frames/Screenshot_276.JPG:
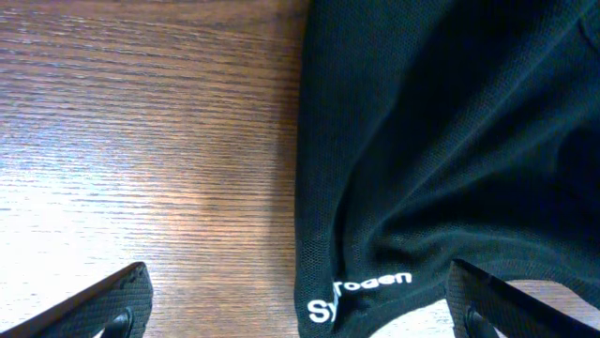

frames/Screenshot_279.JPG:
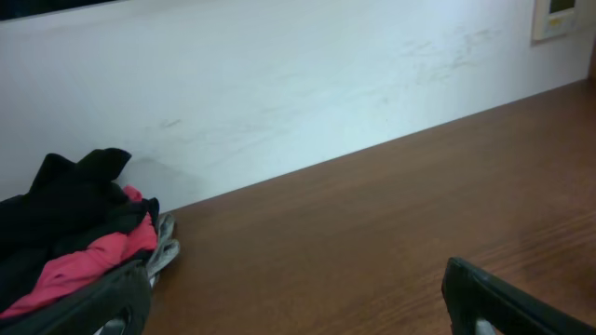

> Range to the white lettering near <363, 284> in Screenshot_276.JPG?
4.8 inches
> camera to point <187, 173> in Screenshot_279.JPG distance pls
23.9 inches
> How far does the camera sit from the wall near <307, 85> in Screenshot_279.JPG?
24.3 inches
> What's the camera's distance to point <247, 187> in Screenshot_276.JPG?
4.4 inches
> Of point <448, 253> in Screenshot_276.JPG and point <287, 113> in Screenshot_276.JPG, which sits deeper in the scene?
point <448, 253> in Screenshot_276.JPG
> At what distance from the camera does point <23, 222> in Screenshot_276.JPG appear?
4.3 inches
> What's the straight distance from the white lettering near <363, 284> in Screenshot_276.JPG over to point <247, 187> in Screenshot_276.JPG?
2.4 inches
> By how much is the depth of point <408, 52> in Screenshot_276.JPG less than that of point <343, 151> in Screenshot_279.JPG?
23.4 inches
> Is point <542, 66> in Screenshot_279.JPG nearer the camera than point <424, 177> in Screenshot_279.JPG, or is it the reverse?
point <424, 177> in Screenshot_279.JPG
